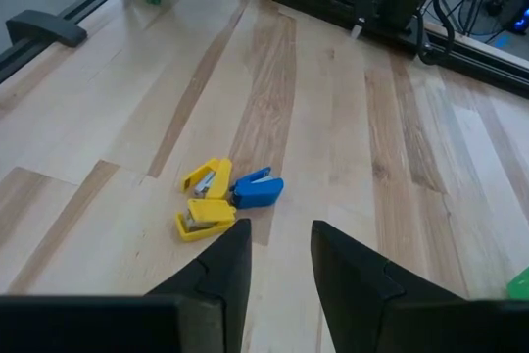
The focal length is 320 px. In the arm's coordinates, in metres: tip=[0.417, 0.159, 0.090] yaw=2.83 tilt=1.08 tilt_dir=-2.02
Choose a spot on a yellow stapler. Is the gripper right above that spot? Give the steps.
Yellow stapler: pixel (207, 221)
Where the gripper would land: (224, 320)
Error right in the picture ≈ -0.017 m
Error up in the picture ≈ 0.054 m
Picture right, in the arm's axes = (cos(yaw), sin(yaw)) = (cos(2.83), sin(2.83)) = (-0.952, 0.307)
Picture up, in the arm's axes = (-sin(yaw), cos(yaw)) = (-0.307, -0.952)
Move = error right × picture right + error up × picture up = -0.017 × (-0.952, 0.307) + 0.054 × (-0.307, -0.952) = (0.000, -0.057) m
Goal = tip + move = (0.417, 0.159) + (0.000, -0.057) = (0.417, 0.102) m
Distance to move = √(0.000² + (-0.057)²) = 0.057 m
Lined up (within 0.02 m)? 0.057 ≥ 0.02, so no
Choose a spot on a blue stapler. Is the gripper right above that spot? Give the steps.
Blue stapler: pixel (257, 189)
Where the gripper would land: (224, 320)
Error right in the picture ≈ 0.015 m
Error up in the picture ≈ 0.086 m
Picture right, in the arm's axes = (cos(yaw), sin(yaw)) = (cos(2.83), sin(2.83)) = (-0.952, 0.307)
Picture up, in the arm's axes = (-sin(yaw), cos(yaw)) = (-0.307, -0.952)
Move = error right × picture right + error up × picture up = 0.015 × (-0.952, 0.307) + 0.086 × (-0.307, -0.952) = (-0.041, -0.077) m
Goal = tip + move = (0.417, 0.159) + (-0.041, -0.077) = (0.376, 0.082) m
Distance to move = √((-0.041)² + (-0.077)²) = 0.087 m
Lined up (within 0.02 m)? 0.087 ≥ 0.02, so no
